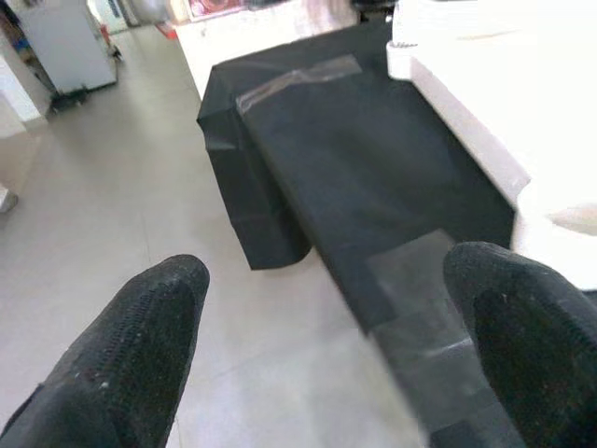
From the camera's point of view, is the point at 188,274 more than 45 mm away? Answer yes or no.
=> Yes
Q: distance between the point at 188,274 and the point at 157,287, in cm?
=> 1.2 cm
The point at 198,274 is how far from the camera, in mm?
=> 96 mm
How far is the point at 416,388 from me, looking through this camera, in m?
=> 0.182 m
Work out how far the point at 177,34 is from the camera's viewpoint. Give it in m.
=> 1.045 m
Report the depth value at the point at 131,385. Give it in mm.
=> 62 mm
